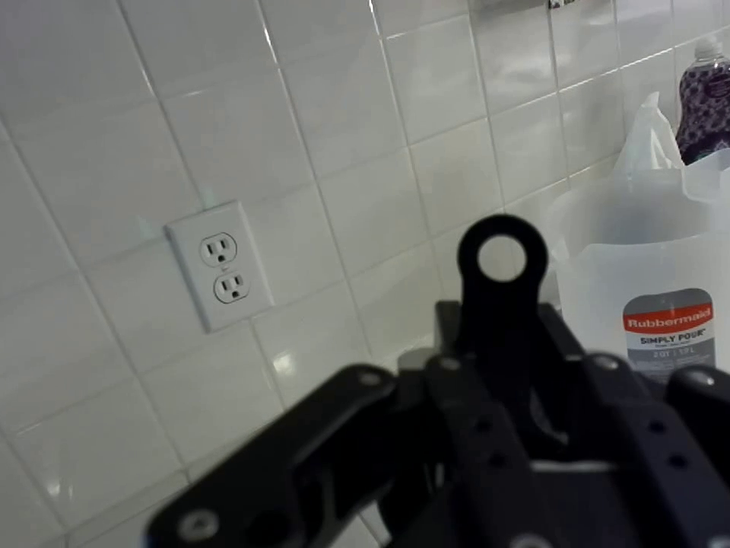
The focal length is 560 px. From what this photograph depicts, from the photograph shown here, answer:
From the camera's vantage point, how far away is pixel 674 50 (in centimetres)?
75.9

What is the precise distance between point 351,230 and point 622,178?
0.28 m

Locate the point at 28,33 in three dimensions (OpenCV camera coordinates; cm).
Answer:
(-24.6, -17.6, 42.5)

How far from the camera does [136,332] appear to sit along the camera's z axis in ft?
1.70

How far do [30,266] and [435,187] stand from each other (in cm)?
39.6

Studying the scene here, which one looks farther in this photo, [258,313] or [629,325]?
[258,313]

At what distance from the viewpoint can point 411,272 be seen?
644 mm

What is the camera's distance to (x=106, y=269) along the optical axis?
493 mm

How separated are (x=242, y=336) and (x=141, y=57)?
0.27 m

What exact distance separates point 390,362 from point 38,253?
371 mm

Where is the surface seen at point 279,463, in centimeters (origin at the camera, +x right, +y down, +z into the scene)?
(-1.4, 3.2, 9.4)

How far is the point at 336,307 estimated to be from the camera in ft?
2.00

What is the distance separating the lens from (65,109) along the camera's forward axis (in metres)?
0.45

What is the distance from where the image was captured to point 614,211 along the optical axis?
0.42 metres

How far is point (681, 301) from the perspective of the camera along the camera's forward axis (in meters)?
0.31

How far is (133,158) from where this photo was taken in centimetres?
47.9

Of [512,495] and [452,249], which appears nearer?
[512,495]

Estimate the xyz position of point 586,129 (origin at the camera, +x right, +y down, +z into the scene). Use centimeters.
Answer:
(29.2, -19.1, 71.9)

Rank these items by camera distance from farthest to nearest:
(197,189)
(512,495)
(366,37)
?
(366,37) > (197,189) > (512,495)

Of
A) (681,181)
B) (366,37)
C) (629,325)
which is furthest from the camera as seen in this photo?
(366,37)

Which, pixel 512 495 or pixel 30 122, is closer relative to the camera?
pixel 512 495

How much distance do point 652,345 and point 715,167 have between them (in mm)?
164

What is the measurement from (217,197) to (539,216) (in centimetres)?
41.6
